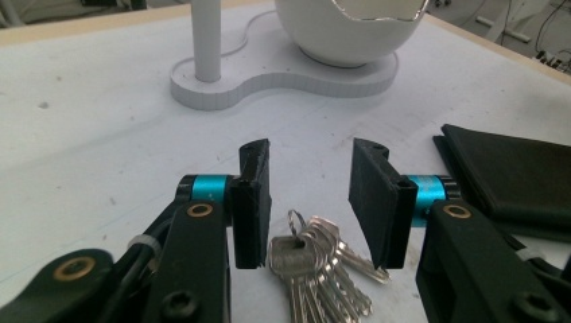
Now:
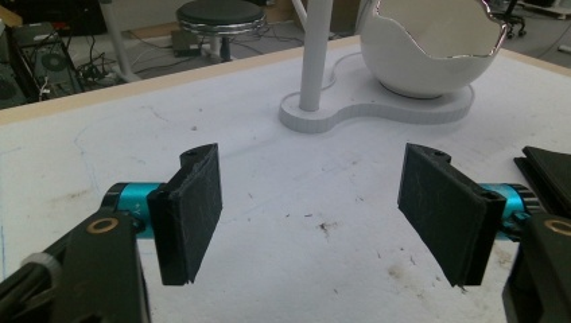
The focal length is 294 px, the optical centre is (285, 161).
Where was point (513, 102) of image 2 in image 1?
[436, 73]
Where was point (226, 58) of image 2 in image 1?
[139, 8]
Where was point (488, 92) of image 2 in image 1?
[413, 61]
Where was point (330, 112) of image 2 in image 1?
[233, 84]
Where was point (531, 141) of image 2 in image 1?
[450, 117]
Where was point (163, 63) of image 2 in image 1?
[67, 13]
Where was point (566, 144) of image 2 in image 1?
[480, 119]
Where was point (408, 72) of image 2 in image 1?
[326, 35]
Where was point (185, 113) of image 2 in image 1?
[33, 83]
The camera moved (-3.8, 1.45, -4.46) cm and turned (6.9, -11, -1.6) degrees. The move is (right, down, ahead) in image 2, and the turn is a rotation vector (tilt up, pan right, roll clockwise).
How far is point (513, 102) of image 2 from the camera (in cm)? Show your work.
Match in image 1: (436, 73)
Lens distortion: small
Without the rotation = (436, 73) rotated by (-6.9, 11, 1.6) degrees = (512, 107)
Parallax in y = 107 − 102 = 5 px, too small to triangulate
Depth ≈ 35.7 cm
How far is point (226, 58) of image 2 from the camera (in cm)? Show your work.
Match in image 1: (139, 8)
Lens distortion: small
Without the rotation = (139, 8) rotated by (-6.9, 11, 1.6) degrees = (213, 56)
Parallax in x = 213 − 226 = -13 px
Pixels from centre = 213 − 285 = -72 px
Depth = (focal length × move right − pixels from centre × move ahead) / parallax = (294 × (-3.8) − (-72) × (-4.46)) / (-13) = (-1117.2 − 321.12) / (-13) = -1438.32 / (-13) = 110.6 cm
